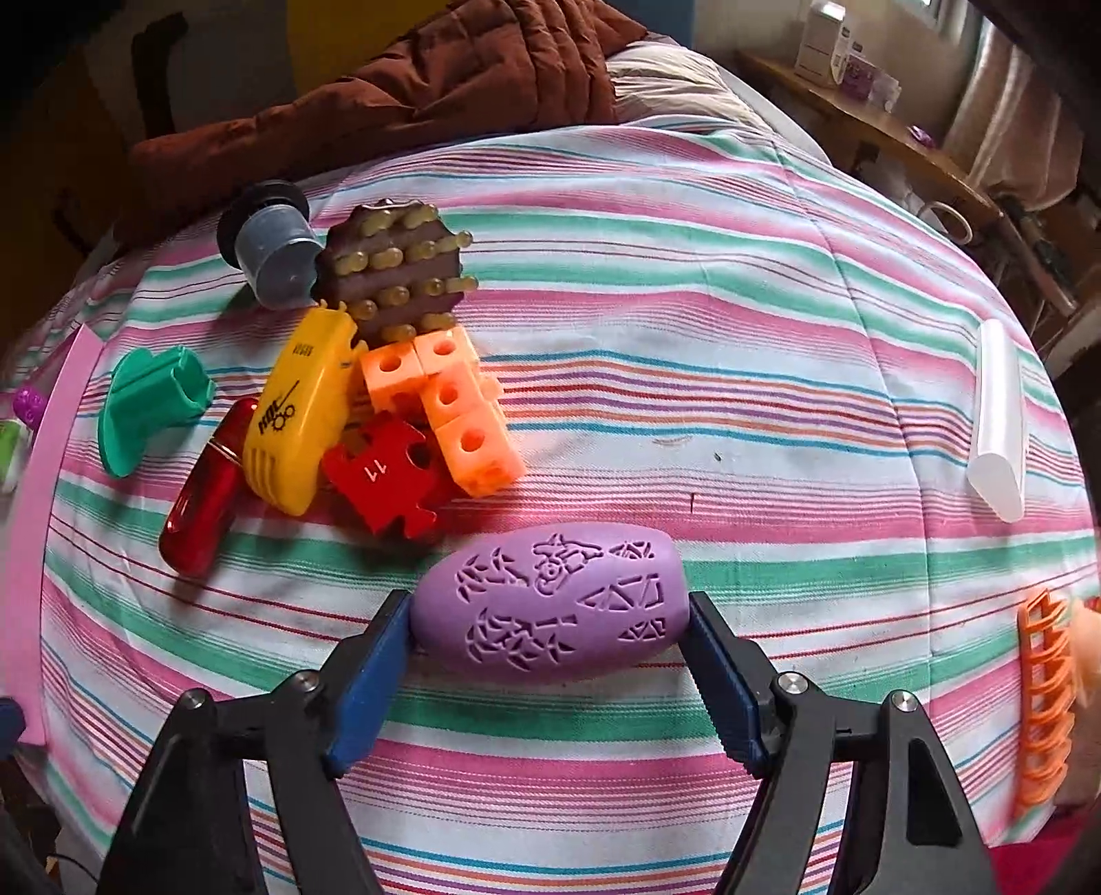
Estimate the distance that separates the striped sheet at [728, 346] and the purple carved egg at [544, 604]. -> 13.1 cm
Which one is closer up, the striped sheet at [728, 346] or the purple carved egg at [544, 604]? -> the purple carved egg
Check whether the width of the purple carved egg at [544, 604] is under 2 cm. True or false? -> false
